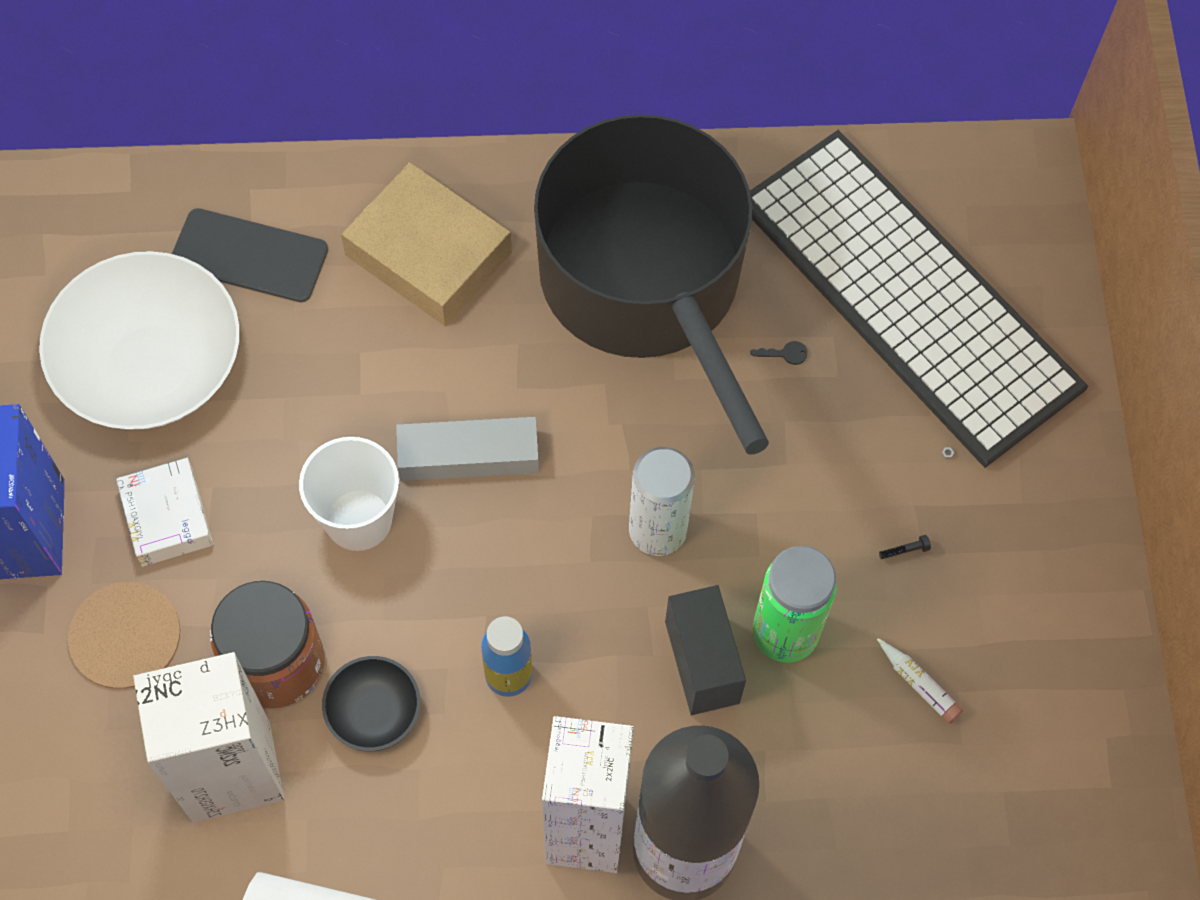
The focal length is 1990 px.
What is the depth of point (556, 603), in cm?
179.1
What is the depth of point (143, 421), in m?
1.832
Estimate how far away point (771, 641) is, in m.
1.730
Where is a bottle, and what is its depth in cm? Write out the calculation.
Pixel: (693, 811)
Edge pixels: (638, 805), (749, 821)
Size in pixels = √((749 − 638)² + (821 − 805)²) = 112 px
True size ≈ 8.4 cm
Distance from the camera = focal length × true size / size in pixels = 1990 × 8.4 / 112 = 149.2 cm
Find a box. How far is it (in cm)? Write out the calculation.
Pixel: (586, 793)
Edge pixels: (544, 789), (625, 799)
Size in pixels = √((625 − 544)² + (799 − 789)²) = 82 px
True size ≈ 6.1 cm
Distance from the camera = focal length × true size / size in pixels = 1990 × 6.1 / 82 = 148.0 cm
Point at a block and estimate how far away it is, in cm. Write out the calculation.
Pixel: (467, 448)
Edge pixels: (397, 452), (536, 444)
Size in pixels = √((536 − 397)² + (452 − 444)²) = 139 px
True size ≈ 12.7 cm
Distance from the camera = focal length × true size / size in pixels = 1990 × 12.7 / 139 = 181.8 cm
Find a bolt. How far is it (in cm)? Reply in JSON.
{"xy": [907, 548], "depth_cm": 180.4}
